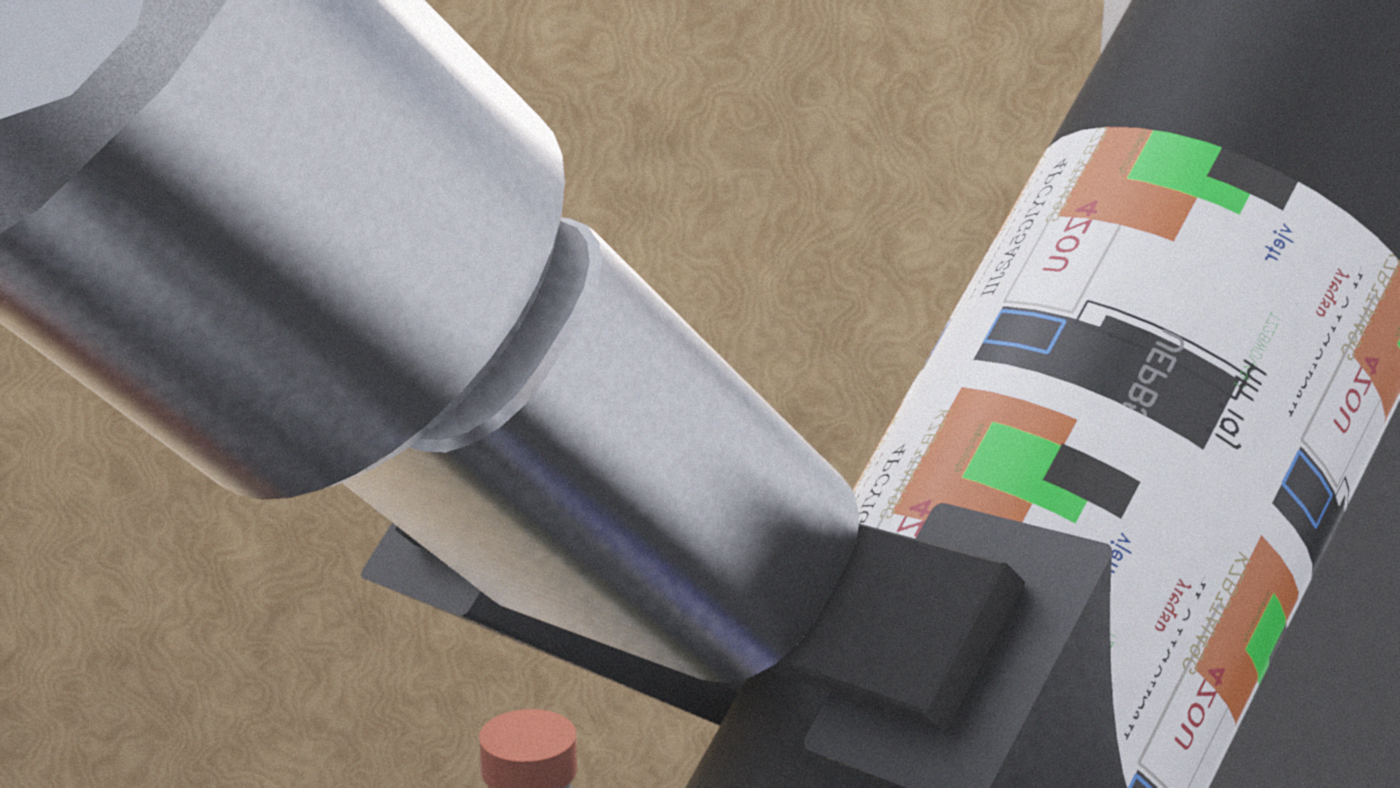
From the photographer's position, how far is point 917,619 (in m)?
0.281

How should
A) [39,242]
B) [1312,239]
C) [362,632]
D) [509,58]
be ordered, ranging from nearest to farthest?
[39,242]
[1312,239]
[509,58]
[362,632]

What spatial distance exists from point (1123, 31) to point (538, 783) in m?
0.354

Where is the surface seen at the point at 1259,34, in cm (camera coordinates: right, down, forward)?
(9.5, -6.1, 37.5)

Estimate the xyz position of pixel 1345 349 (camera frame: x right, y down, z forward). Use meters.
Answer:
(0.106, -0.007, 0.362)

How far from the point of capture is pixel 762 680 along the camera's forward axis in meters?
0.359

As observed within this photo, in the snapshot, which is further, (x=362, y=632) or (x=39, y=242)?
(x=362, y=632)

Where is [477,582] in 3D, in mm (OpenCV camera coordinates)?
(-33, 28, 323)

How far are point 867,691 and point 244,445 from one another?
3.31 inches

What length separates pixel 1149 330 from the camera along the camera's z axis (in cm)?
35.5

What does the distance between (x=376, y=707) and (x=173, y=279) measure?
0.891m

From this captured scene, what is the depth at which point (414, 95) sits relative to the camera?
0.809 feet

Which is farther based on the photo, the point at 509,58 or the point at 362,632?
the point at 362,632

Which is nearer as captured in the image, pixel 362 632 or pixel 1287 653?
pixel 362 632

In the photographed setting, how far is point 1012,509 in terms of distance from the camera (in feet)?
1.140

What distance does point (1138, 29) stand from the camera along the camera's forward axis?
1.290ft

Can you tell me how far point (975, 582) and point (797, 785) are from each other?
0.237ft

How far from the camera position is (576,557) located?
0.895 ft

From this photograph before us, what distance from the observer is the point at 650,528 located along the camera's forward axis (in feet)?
0.887

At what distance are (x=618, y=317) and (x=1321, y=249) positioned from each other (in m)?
0.151

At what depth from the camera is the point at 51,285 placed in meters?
0.235

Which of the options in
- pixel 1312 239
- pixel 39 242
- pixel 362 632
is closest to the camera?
pixel 39 242
